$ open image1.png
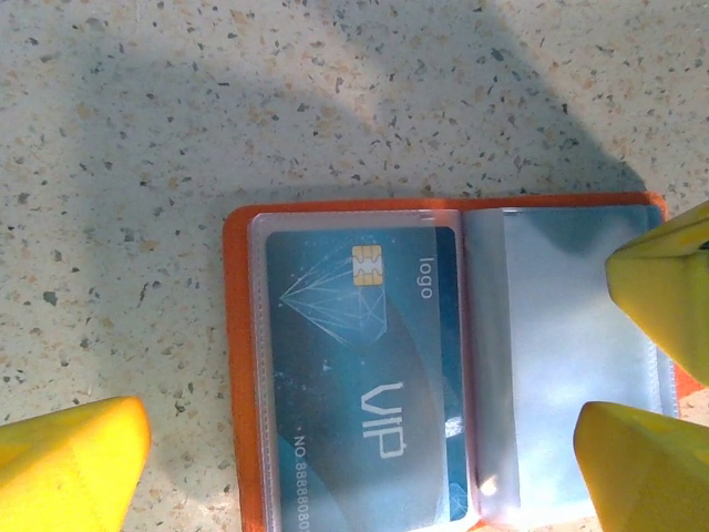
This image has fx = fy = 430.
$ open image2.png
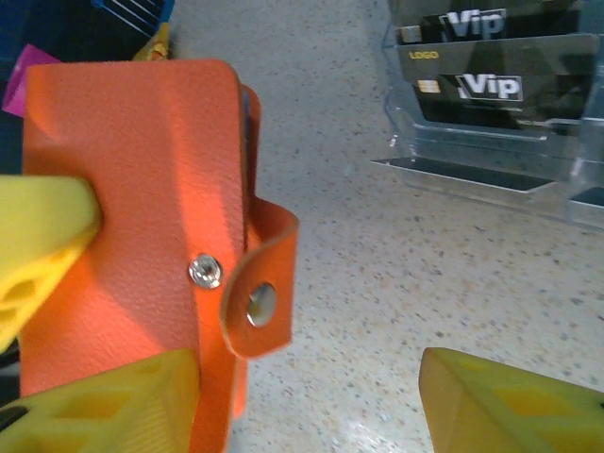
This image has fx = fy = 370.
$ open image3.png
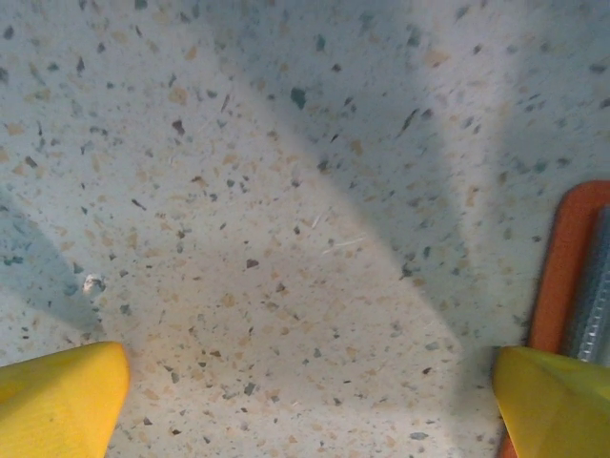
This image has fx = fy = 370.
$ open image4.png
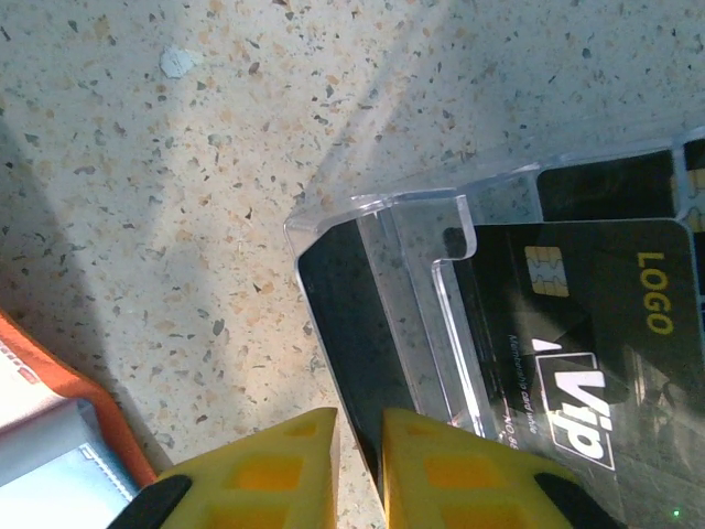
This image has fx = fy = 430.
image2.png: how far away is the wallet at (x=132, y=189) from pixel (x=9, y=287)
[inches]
1.5 in
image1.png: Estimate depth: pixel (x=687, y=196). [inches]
6.0 in
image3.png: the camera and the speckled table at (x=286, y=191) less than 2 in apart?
no
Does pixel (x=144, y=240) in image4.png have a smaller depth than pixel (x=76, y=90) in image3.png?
no
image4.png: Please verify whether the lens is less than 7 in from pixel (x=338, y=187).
yes
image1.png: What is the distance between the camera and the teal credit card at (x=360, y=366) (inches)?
4.6 in
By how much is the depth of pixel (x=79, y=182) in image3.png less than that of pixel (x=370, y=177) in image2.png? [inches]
7.4 in
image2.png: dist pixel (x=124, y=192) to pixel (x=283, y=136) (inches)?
10.6 in
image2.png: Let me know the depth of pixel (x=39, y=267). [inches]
3.7 in
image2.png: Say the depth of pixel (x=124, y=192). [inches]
3.8 in
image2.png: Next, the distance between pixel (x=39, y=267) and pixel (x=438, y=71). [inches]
7.6 in
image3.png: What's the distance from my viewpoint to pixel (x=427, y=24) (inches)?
3.0 in
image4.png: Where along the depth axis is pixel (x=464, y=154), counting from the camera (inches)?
5.3 in
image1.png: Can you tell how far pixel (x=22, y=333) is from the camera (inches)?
4.7 in
